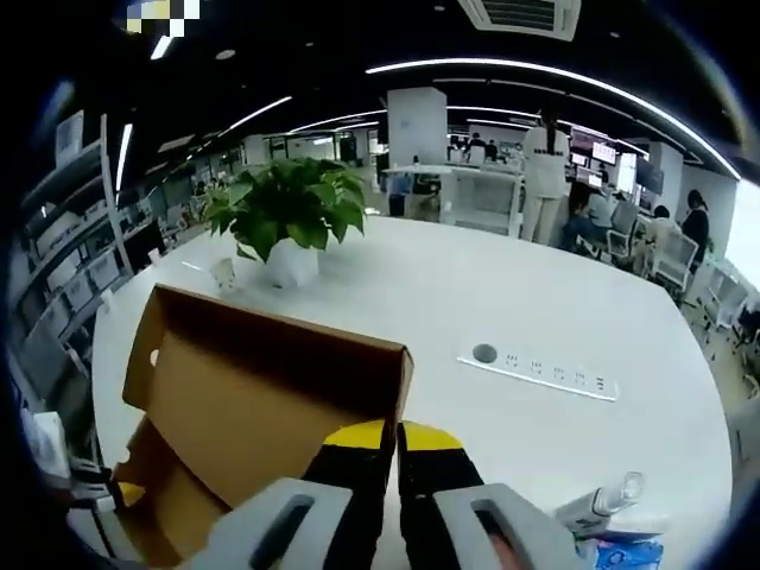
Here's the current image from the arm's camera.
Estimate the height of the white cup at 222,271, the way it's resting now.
3.1 inches
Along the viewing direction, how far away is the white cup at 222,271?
20.7 inches
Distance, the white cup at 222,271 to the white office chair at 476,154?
205.2 inches
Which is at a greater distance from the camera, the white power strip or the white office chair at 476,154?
the white office chair
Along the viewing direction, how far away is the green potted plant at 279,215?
16.5 inches
